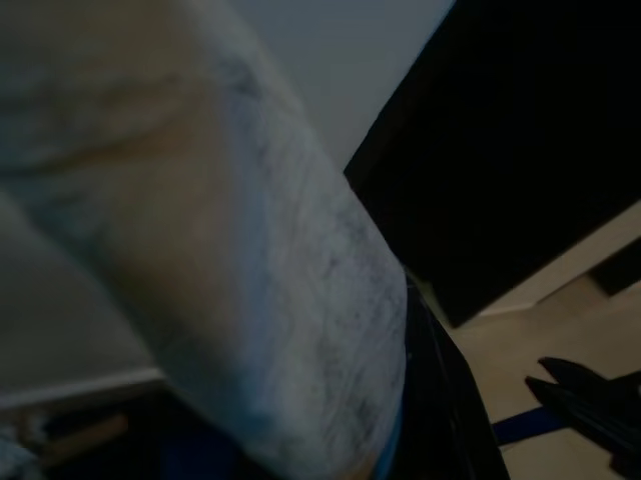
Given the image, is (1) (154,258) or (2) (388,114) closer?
(1) (154,258)

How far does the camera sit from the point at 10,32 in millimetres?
84

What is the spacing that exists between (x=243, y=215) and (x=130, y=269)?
0.022 meters

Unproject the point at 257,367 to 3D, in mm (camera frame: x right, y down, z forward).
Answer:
(-11, 20, 64)

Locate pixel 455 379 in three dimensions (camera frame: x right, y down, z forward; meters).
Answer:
(0.021, 0.023, 0.066)

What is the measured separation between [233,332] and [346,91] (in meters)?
0.315

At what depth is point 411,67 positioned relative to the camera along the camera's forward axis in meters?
0.346

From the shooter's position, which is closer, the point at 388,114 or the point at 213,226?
the point at 213,226

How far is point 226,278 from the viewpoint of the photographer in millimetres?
67

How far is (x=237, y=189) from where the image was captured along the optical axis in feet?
0.233

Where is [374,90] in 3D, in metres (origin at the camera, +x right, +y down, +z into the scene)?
(0.044, -0.130, 0.356)

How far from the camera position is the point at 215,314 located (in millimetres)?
66

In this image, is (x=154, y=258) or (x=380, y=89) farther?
(x=380, y=89)

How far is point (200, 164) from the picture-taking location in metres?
0.073

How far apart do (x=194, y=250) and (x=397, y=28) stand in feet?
0.983

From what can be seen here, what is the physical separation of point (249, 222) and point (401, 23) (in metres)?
0.293

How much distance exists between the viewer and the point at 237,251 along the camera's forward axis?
68 mm

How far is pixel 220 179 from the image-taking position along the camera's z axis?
0.072 metres

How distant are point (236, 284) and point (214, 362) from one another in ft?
0.043

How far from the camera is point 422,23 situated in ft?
1.020

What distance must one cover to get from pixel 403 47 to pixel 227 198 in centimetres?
30.5
